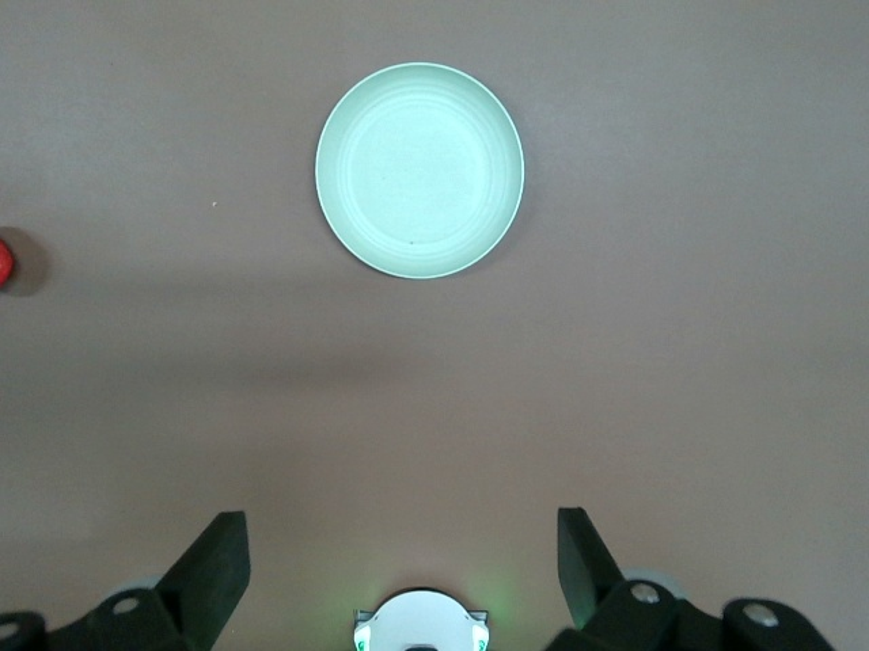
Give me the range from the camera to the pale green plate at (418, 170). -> Looking through the camera, the pale green plate at (418, 170) is about 0.587 m away.
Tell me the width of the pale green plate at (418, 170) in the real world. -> Measured across, the pale green plate at (418, 170) comes to 0.229 m.
